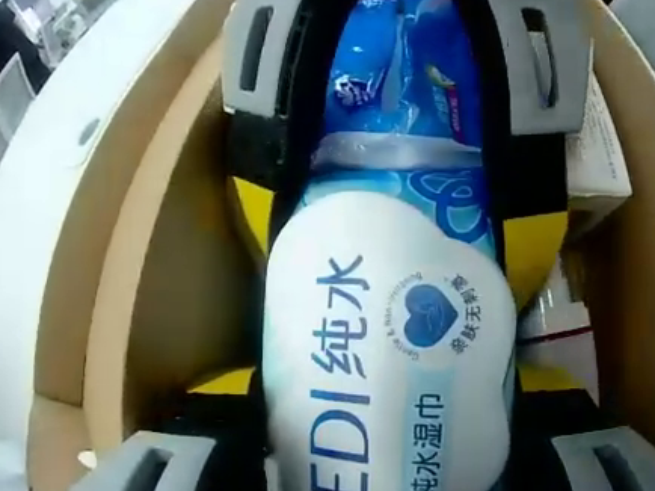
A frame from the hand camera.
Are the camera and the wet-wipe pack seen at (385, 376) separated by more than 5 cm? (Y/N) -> Y.
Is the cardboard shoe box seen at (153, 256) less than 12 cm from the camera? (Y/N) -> Y.
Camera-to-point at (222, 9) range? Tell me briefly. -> About 18.9 cm.
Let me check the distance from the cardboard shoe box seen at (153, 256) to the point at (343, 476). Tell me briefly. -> I'd say 7.8 cm.
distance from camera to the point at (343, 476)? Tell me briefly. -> About 7.3 cm from the camera.
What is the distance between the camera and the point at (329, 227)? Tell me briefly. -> It's about 9.2 cm away.
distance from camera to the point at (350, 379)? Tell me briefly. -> 8.1 cm or so.
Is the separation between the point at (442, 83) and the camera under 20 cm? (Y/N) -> Y.
